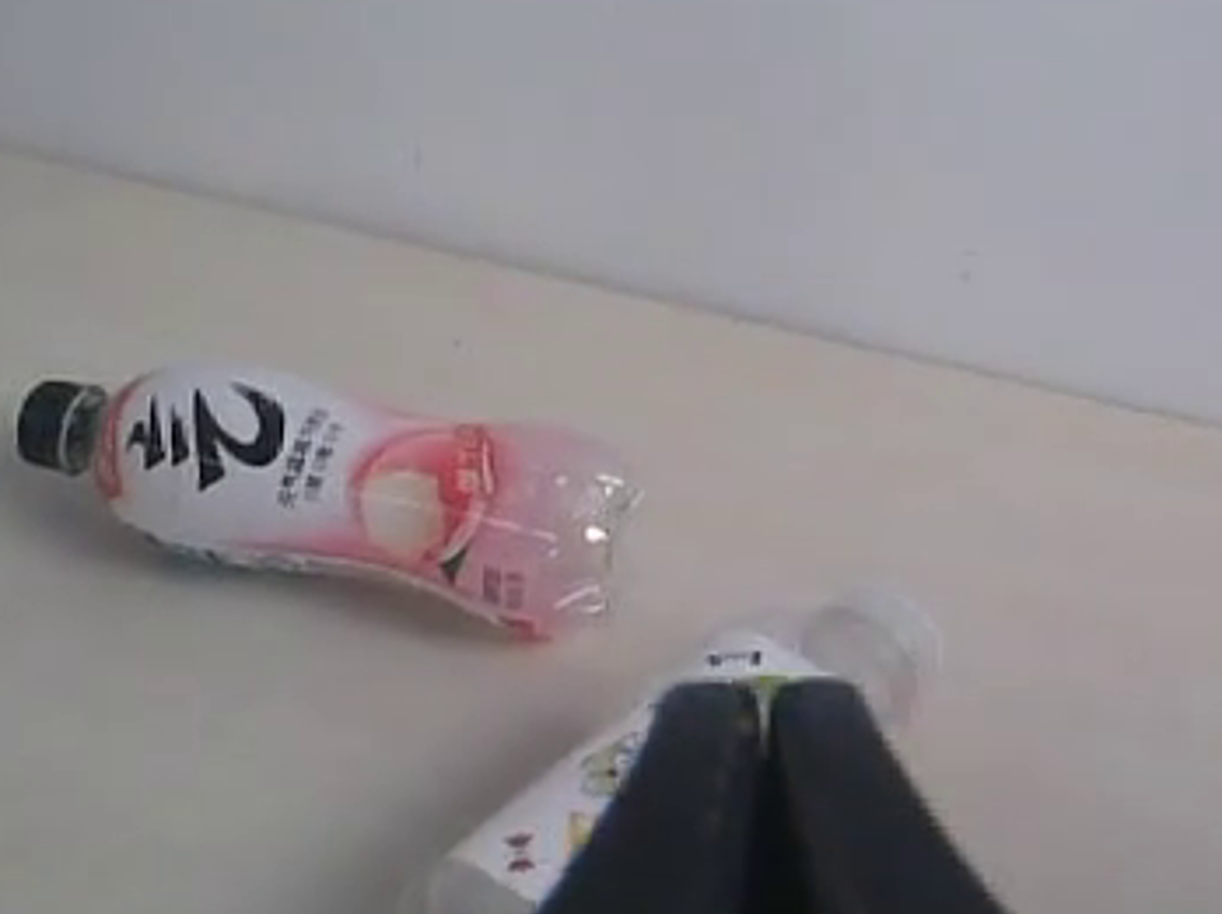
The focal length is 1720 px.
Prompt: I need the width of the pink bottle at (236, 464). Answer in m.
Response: Edge to edge, the pink bottle at (236, 464) spans 0.057 m.

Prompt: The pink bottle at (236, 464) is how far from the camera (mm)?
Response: From where the picture was taken, the pink bottle at (236, 464) is about 547 mm away.

